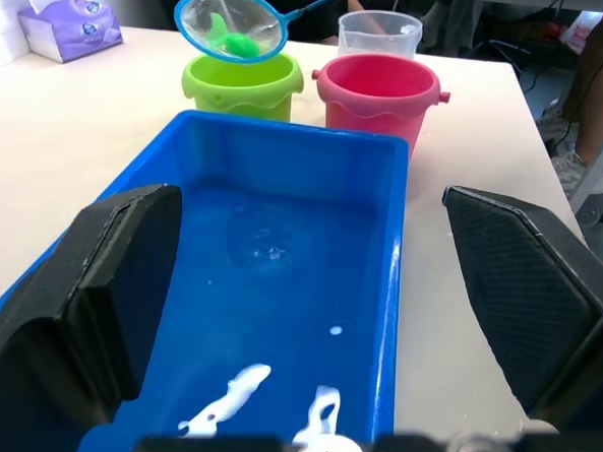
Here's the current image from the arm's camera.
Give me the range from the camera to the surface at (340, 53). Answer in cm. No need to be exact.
Roughly 44 cm
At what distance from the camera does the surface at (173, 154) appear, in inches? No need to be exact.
Roughly 13 in
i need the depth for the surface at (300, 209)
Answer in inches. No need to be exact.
Roughly 14 in
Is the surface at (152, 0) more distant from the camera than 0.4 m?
Yes
